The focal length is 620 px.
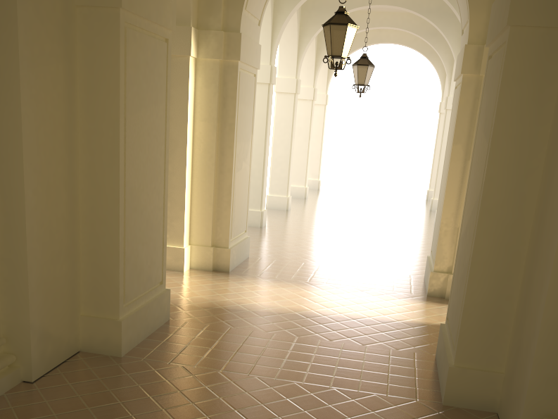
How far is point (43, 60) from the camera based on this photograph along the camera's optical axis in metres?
5.84

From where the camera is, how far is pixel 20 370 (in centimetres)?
584

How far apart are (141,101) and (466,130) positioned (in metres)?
5.49

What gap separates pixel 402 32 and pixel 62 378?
23115 millimetres

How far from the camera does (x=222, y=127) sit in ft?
35.6

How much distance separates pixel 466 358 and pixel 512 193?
1.66 metres

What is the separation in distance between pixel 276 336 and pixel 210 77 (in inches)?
193

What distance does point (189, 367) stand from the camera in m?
6.55

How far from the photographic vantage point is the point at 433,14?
18636 millimetres

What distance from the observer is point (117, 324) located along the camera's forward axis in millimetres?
6650

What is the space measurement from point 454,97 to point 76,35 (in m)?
6.87

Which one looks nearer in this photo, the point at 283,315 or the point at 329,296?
the point at 283,315

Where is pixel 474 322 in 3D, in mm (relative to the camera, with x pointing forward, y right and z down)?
(5960, 1920, 1106)

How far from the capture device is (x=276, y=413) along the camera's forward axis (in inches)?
220

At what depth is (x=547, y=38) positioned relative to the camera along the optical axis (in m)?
5.59

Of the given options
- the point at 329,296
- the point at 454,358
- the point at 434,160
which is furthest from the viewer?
the point at 434,160

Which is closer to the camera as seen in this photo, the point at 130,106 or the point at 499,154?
the point at 499,154

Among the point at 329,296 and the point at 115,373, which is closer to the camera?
the point at 115,373

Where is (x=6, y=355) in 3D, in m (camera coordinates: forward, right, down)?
(5.76, -2.61, 1.39)

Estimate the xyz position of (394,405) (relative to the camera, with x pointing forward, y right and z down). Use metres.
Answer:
(5.97, 1.16, 1.95)

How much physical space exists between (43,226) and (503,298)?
4473 millimetres

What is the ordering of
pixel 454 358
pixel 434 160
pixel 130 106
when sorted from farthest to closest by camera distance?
1. pixel 434 160
2. pixel 130 106
3. pixel 454 358

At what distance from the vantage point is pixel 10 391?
5.65 metres
